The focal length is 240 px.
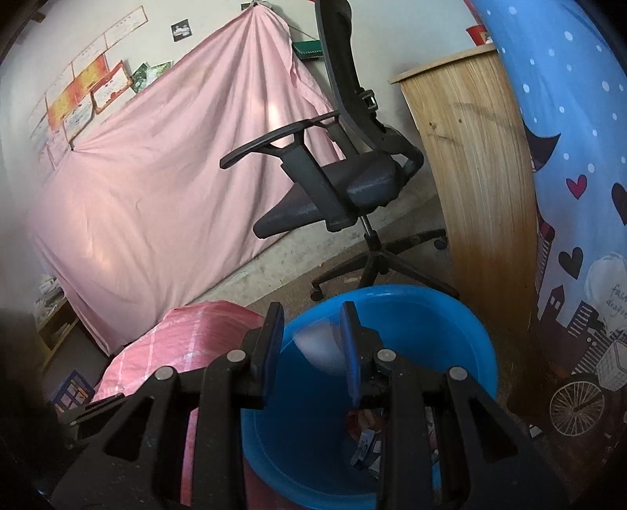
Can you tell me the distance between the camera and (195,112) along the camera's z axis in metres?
0.883

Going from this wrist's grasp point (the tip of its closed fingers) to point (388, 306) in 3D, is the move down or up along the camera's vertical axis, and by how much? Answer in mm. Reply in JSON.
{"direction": "down", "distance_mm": 35}

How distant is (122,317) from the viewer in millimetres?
1060

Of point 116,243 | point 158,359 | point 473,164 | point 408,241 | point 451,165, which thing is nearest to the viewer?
point 158,359

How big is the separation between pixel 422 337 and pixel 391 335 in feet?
0.150

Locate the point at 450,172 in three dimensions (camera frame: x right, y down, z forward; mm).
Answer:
(327, -179, 467)

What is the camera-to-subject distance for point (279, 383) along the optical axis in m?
0.266

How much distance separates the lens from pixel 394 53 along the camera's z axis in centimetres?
96.1

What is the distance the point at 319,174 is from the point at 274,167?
63.2 cm

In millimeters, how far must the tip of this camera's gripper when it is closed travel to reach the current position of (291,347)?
188

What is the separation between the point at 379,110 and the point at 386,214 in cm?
58.1

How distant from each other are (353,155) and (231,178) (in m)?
0.552

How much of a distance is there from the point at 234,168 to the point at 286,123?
314 mm

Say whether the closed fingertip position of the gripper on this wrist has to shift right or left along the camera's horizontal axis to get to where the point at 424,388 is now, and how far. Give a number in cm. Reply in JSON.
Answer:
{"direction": "right", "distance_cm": 3.8}

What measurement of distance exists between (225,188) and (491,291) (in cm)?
110.0

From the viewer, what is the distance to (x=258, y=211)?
1.105m

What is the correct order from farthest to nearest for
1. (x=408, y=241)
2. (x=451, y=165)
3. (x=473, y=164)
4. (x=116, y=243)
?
(x=116, y=243) > (x=408, y=241) > (x=451, y=165) > (x=473, y=164)

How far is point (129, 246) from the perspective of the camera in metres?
0.998

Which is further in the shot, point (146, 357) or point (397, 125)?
point (397, 125)

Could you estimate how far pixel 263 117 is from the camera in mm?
952

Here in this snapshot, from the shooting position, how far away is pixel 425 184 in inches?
49.77

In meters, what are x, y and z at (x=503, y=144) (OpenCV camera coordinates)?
(0.338, -0.185, 0.286)

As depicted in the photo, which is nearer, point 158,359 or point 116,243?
point 158,359

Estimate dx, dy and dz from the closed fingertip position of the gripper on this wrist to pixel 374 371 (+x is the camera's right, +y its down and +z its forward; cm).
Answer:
(2.2, 0.6, -5.4)

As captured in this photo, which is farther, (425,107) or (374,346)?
(425,107)

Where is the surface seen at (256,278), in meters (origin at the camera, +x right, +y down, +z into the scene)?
(-0.285, 0.152, 1.275)

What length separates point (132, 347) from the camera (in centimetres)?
33.5
